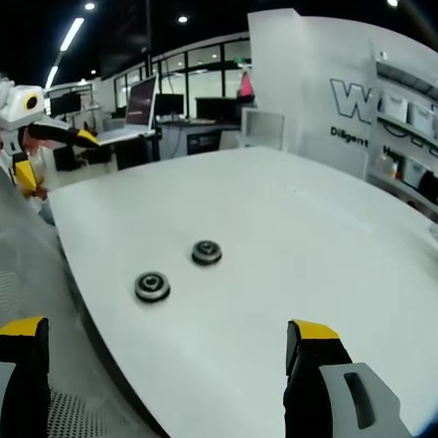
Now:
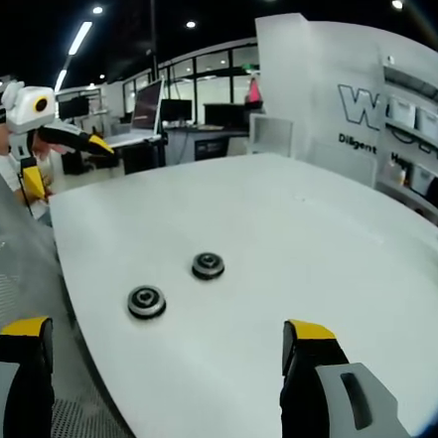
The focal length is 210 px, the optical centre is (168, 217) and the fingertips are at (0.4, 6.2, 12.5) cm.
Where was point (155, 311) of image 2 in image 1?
[160, 295]
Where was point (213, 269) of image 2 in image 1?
[211, 256]
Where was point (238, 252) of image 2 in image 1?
[234, 243]
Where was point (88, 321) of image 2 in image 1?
[97, 306]
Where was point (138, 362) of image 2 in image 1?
[147, 342]
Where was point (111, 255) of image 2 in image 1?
[114, 246]
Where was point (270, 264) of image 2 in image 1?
[264, 253]
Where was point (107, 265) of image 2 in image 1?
[111, 255]
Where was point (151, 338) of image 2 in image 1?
[157, 321]
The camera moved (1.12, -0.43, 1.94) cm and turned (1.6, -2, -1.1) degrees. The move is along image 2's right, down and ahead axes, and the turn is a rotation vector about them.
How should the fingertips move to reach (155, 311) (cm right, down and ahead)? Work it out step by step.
Same point in image 1: (160, 295)
Lens distortion: small
Without the rotation = (160, 295) rotated by (-1.6, 2, 1.1) degrees = (166, 302)
Parallax in x = 166 - 155 = 11 px
Pixels from centre = 166 - 168 = -2 px
Depth = (focal length × move right - pixels from centre × move ahead) / parallax = (210 × 1.12 - (-2) × 1.94) / 11 = (235.2 - (-3.88)) / 11 = 239.08 / 11 = 21.7 cm
Right of the camera ≈ -1.4 cm
Down from the camera ≈ 10.4 cm
From the fingertips = (right, down, depth) - fingertips = (-1.4, 10.4, 21.7) - (0.4, 6.2, 12.5) = (-1.8, 4.2, 9.2) cm
Between the fingers? no
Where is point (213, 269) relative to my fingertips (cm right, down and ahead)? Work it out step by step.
Same point in image 1: (211, 256)
Lens distortion: small
Without the rotation = (211, 256) rotated by (-1.6, 2, 1.1) degrees = (218, 263)
Parallax in y = 263 - 269 = -6 px, too small to triangulate
Depth ≈ 26.1 cm
Right of the camera ≈ 5.8 cm
Down from the camera ≈ 6.7 cm
From the fingertips = (right, down, depth) - fingertips = (5.8, 6.7, 26.1) - (0.4, 6.2, 12.5) = (5.4, 0.5, 13.6) cm
Between the fingers? no
